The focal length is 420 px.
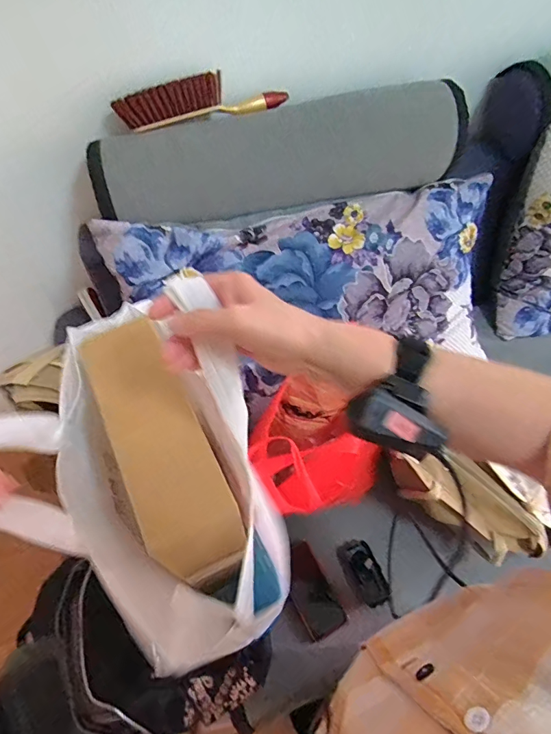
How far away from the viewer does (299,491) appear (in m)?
0.56

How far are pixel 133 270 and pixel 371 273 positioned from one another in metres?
0.46

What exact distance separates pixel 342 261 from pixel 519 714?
0.73 m

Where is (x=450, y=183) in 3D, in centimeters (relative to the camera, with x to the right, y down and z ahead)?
(38.9, -40.7, 93.8)

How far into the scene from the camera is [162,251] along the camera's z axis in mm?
739

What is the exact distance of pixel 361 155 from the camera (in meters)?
0.89

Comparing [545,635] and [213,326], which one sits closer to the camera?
[545,635]

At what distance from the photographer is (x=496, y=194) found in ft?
3.35

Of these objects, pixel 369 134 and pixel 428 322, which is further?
pixel 428 322

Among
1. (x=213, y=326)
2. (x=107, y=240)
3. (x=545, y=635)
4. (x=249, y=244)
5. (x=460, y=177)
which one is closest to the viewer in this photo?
(x=545, y=635)

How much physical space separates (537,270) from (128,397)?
41.56 inches

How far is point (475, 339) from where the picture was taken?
1059 mm

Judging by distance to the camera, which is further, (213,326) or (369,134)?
(369,134)

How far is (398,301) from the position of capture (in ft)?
2.96

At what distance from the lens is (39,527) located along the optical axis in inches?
13.22

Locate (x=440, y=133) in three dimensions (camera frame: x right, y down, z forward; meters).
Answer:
(0.335, -0.474, 0.858)

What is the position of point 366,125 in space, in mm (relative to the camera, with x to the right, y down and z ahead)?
(185, -488, 853)

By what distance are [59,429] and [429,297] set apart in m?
0.78

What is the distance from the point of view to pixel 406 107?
2.737 feet

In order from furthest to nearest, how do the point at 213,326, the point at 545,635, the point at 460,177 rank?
the point at 460,177, the point at 213,326, the point at 545,635

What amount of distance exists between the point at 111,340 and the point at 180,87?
574 millimetres

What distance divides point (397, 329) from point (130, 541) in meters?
0.69

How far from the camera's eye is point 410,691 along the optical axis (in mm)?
243
